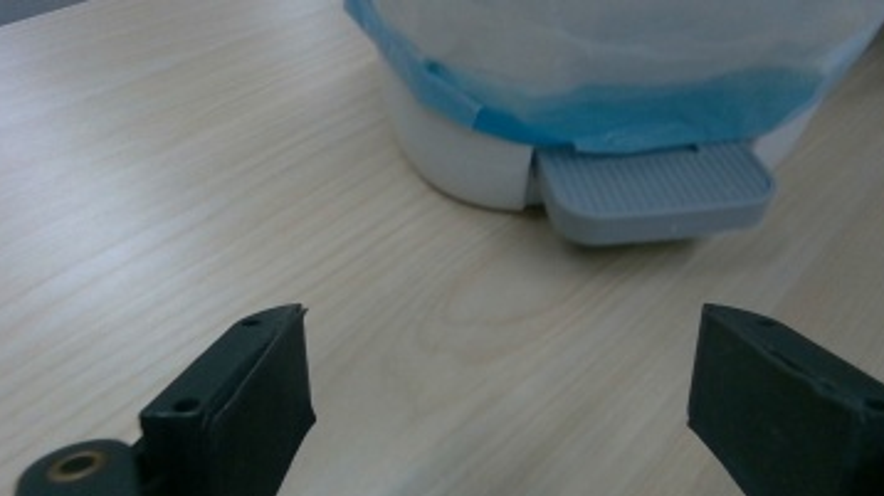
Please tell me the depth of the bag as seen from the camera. 16.1 cm from the camera.
